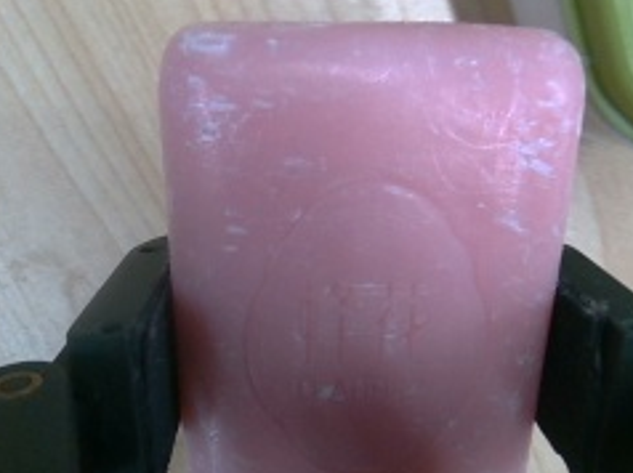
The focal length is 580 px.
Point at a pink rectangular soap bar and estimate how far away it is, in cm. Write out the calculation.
Location: (368, 269)
Edge pixels: (174, 285), (554, 285)
Span in the image = 554 - 174 = 380 px
Actual span ≈ 4.3 cm
Depth = focal length × actual span / span in the image = 580 × 4.3 / 380 = 6.6 cm
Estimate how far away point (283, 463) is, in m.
0.072
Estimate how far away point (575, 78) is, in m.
0.056
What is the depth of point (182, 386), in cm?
7.4
